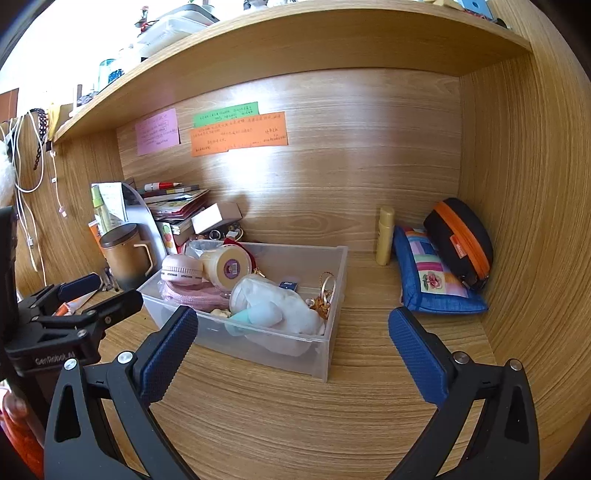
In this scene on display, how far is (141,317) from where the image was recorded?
30.8 cm

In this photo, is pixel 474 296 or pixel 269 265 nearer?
pixel 474 296

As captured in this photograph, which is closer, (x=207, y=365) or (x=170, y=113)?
(x=207, y=365)

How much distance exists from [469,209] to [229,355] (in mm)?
368

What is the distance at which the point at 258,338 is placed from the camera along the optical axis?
201 millimetres

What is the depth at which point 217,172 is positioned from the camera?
433mm

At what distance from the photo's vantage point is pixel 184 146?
418mm

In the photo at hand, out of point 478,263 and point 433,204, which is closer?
point 478,263

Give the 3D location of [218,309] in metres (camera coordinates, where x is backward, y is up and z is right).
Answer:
(-0.268, -0.080, -0.091)

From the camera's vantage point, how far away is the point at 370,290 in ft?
1.104

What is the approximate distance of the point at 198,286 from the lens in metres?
0.277

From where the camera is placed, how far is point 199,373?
0.224 m

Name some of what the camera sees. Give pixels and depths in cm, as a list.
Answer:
- orange zip (460, 242): 23.1 cm

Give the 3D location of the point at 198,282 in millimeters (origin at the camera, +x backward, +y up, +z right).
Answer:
(-273, -47, -118)

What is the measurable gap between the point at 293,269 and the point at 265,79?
13.01 inches

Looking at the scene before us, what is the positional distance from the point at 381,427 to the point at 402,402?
3.5cm

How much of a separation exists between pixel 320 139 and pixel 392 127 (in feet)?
0.419

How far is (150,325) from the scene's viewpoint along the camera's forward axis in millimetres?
294
